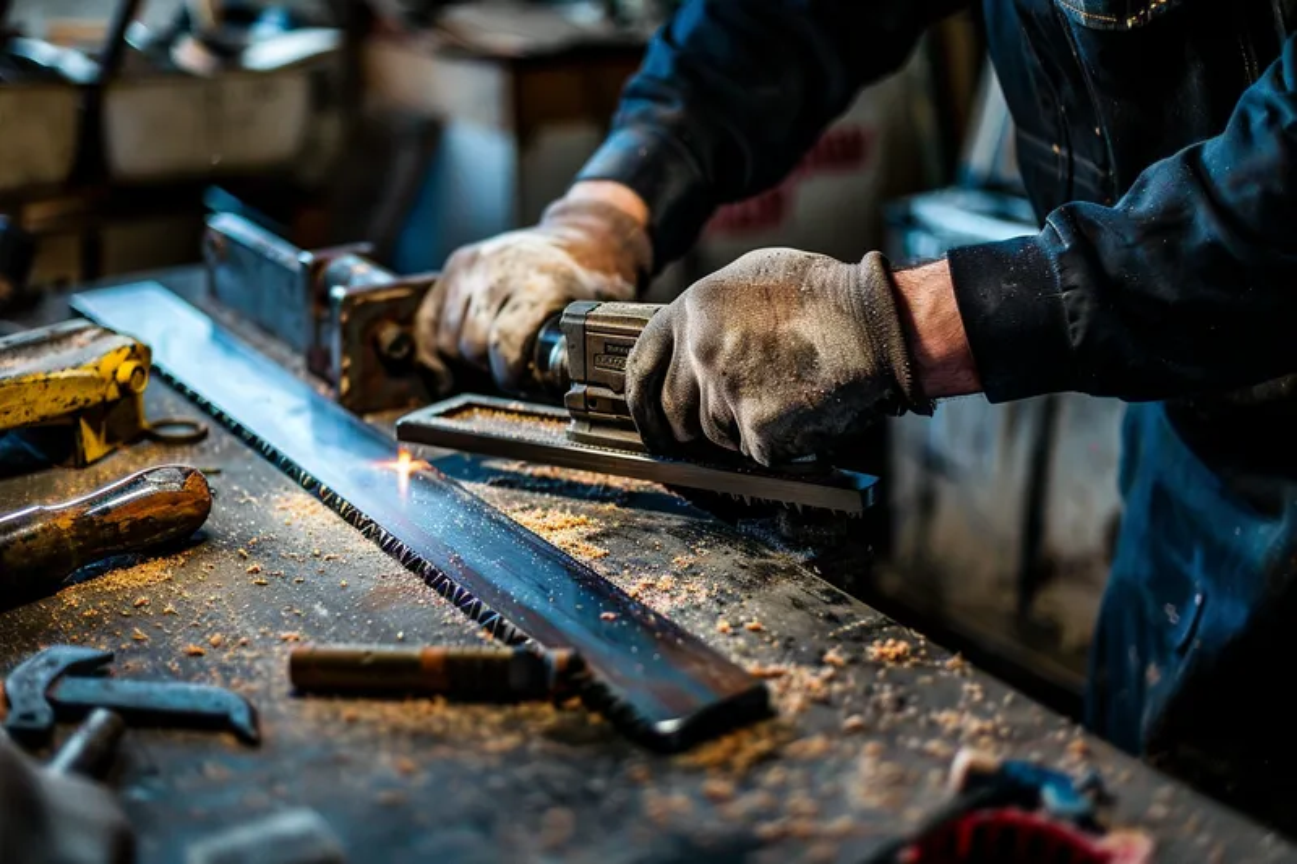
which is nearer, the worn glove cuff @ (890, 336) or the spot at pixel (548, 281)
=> the worn glove cuff @ (890, 336)
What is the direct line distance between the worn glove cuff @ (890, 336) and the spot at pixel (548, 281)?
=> 26.6cm
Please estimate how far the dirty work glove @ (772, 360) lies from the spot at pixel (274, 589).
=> 26.1cm
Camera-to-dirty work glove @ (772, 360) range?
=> 90.2cm
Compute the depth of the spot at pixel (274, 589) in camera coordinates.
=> 90.5cm
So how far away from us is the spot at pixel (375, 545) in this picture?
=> 94.4cm
